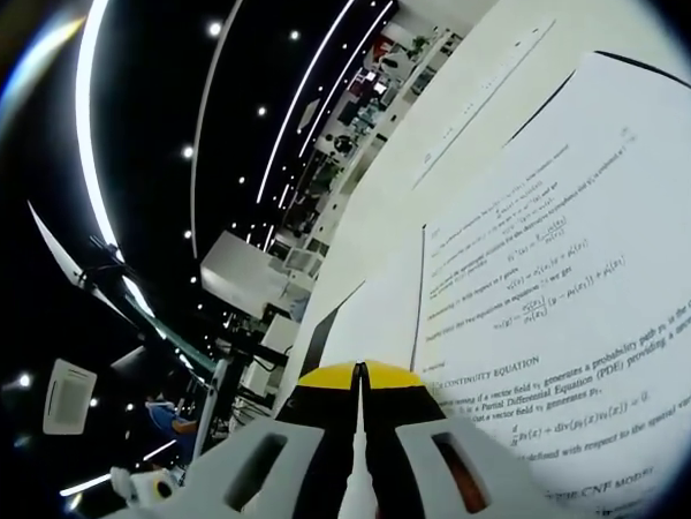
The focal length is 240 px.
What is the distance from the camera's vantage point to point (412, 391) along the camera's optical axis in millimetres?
78

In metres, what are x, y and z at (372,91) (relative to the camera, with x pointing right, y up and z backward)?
(0.491, 3.259, -3.907)

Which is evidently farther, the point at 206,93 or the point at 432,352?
the point at 206,93

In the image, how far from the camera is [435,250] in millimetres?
191

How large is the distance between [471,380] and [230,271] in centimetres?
467.8

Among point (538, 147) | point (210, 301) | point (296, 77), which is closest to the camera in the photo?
point (538, 147)

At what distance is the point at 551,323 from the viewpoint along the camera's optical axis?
68mm

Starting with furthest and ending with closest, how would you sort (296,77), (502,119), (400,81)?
(296,77) > (400,81) > (502,119)

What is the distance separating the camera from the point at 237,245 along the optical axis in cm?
461.8

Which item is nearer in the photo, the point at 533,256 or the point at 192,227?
the point at 533,256

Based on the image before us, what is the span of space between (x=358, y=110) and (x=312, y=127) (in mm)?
1231

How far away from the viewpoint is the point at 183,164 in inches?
105.05

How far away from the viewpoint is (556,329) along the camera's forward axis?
0.064 m

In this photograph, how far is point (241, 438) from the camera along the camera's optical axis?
0.161ft

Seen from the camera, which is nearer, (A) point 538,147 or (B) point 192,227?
(A) point 538,147

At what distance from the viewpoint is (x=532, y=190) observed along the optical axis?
0.349ft

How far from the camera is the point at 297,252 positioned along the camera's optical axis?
3271 millimetres

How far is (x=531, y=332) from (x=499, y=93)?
280 millimetres

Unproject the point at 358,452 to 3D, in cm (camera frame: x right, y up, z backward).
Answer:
(0.8, -14.4, -14.0)

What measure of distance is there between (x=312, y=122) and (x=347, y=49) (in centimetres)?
237.8

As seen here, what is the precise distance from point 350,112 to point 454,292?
579.2cm

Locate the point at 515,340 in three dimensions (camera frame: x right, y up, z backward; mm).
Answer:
(73, -35, -82)

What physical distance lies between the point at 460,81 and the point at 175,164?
3.443 meters
